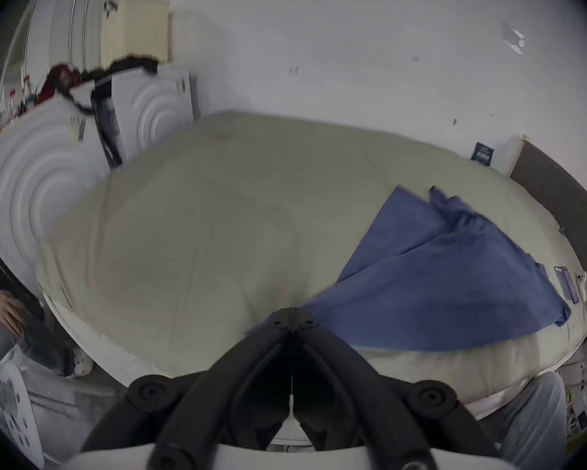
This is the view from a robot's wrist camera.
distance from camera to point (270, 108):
1015 millimetres.
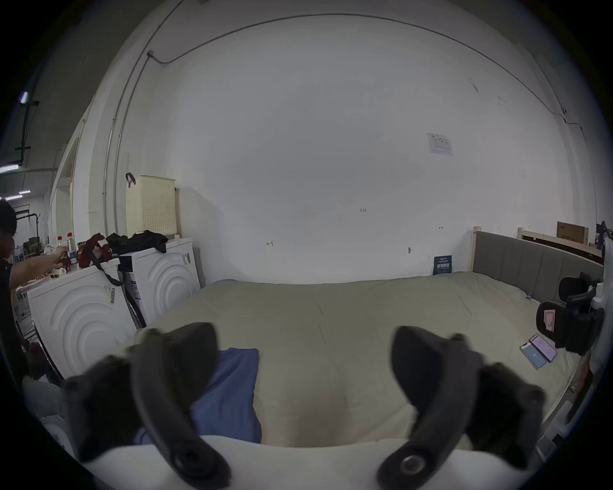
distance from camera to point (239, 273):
1294 millimetres.
